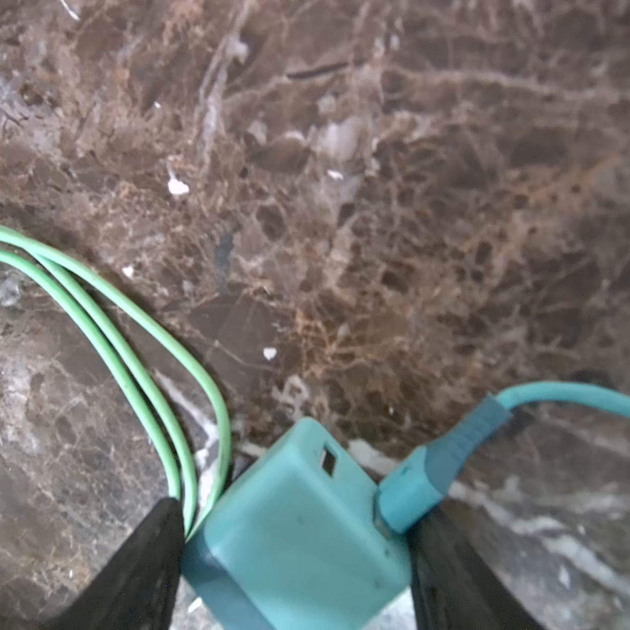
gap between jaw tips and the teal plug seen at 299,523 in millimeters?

22 millimetres

